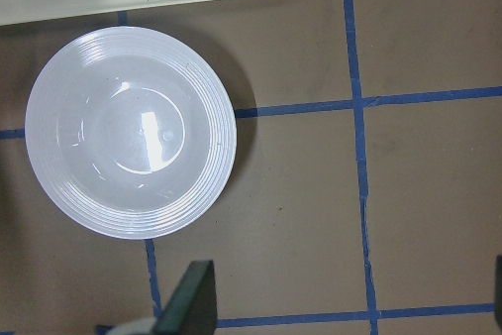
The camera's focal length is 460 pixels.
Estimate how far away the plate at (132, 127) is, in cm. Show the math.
True size ~ 22.3 cm
Edges: (131, 27), (131, 238)
Size in the image = 238 - 27 = 211 px
Distance = focal length * true size / size in the image = 460 * 22.3 / 211 = 48.6 cm
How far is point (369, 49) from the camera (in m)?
0.489
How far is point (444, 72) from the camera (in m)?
0.487
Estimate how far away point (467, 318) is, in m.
0.511
